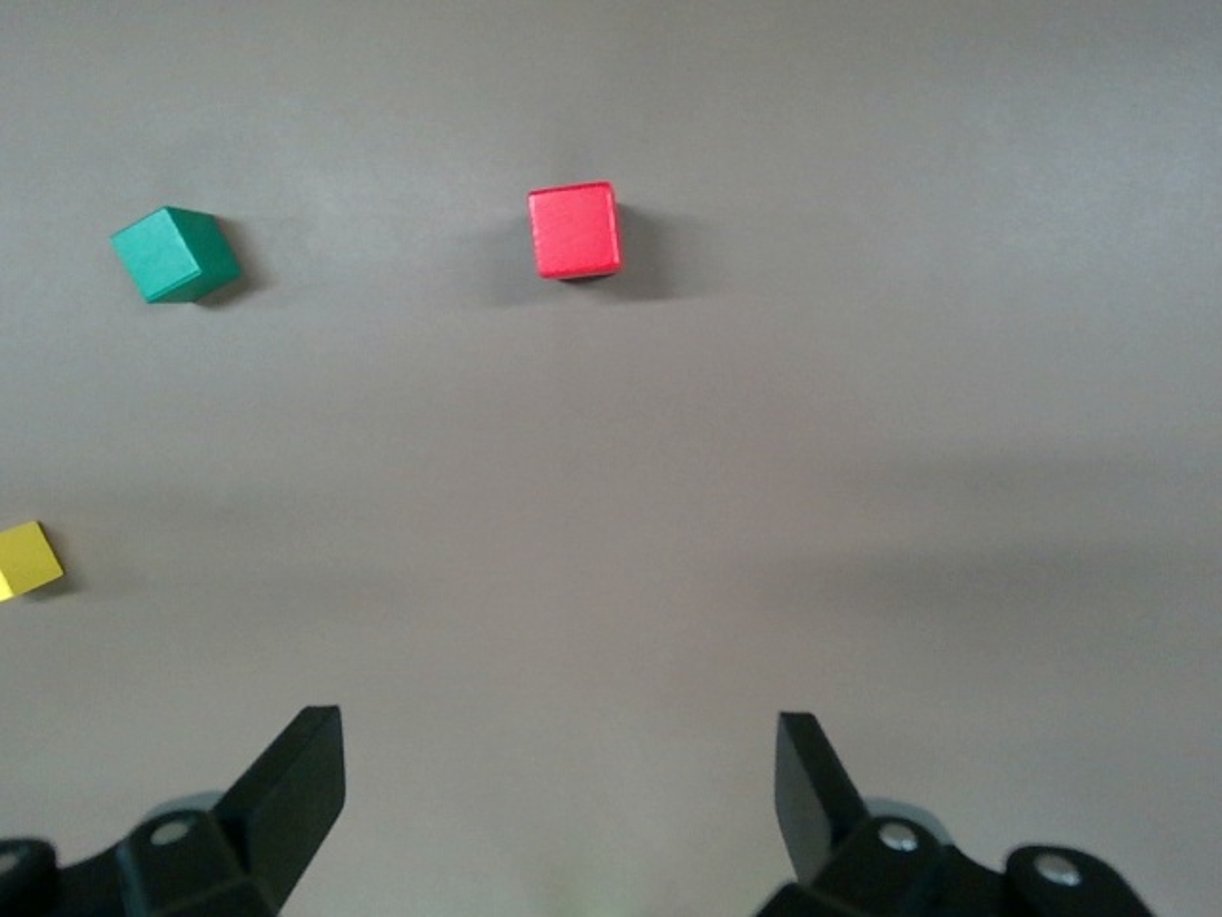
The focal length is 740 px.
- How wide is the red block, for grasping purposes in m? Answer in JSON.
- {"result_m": 0.055}
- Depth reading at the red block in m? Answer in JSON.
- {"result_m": 0.450}
